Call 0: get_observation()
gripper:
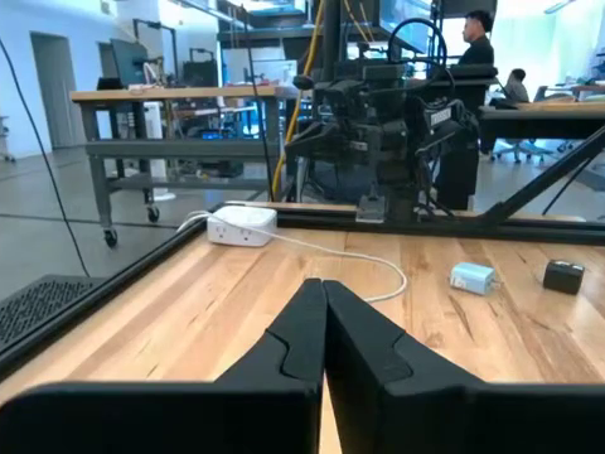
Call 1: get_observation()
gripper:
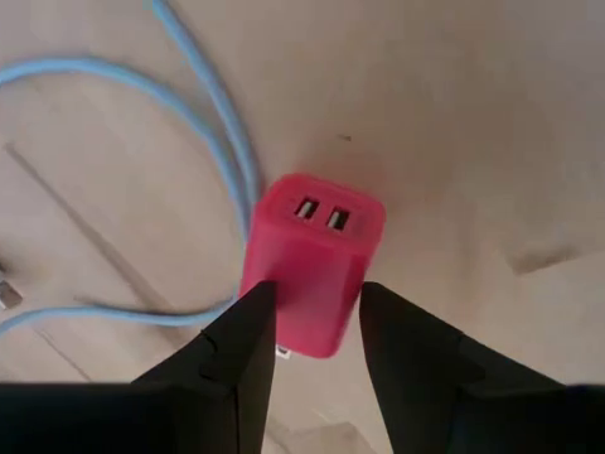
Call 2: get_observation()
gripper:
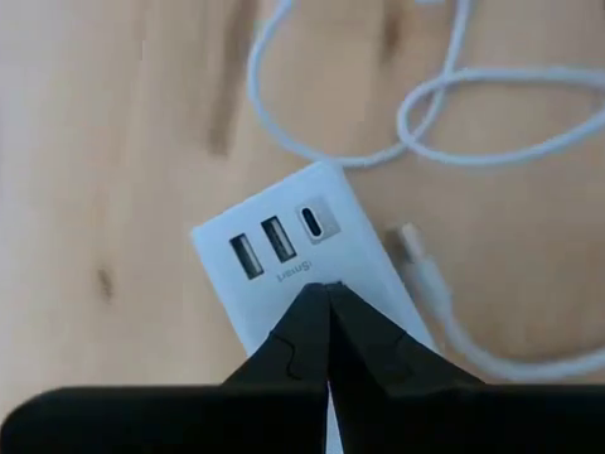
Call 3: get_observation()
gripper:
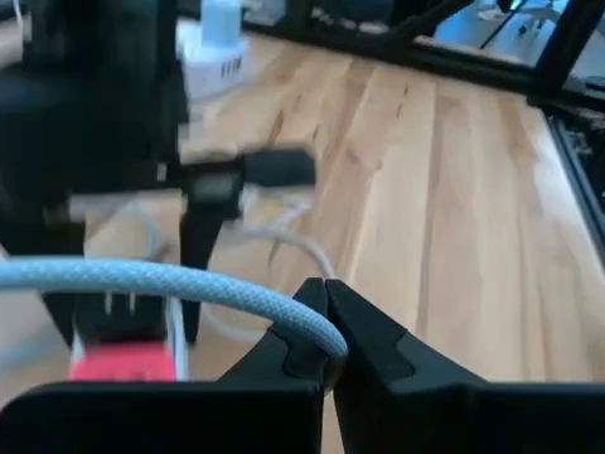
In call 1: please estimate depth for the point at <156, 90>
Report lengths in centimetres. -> ~12.1 centimeters
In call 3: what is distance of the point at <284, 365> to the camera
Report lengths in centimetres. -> ~6.2 centimeters
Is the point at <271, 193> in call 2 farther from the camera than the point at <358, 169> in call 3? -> nope
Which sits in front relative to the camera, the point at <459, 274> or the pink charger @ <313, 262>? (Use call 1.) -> the pink charger @ <313, 262>
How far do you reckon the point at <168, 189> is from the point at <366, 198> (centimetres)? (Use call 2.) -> ~6.1 centimeters
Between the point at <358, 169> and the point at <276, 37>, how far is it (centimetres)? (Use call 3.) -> ~34.7 centimeters
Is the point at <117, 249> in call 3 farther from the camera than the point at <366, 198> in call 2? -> yep
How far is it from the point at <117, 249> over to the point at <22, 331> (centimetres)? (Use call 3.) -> ~7.4 centimeters
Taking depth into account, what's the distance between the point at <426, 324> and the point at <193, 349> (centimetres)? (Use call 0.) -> ~24.5 centimeters
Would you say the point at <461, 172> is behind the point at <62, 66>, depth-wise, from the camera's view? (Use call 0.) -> nope
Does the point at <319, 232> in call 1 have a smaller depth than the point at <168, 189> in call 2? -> yep
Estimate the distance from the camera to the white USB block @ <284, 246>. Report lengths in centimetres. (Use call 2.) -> ~10.7 centimeters
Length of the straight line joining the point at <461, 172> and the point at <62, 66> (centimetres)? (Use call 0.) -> ~545.4 centimeters
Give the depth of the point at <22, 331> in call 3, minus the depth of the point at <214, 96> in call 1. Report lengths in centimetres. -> 9.5 centimeters
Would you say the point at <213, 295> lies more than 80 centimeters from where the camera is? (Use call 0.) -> nope
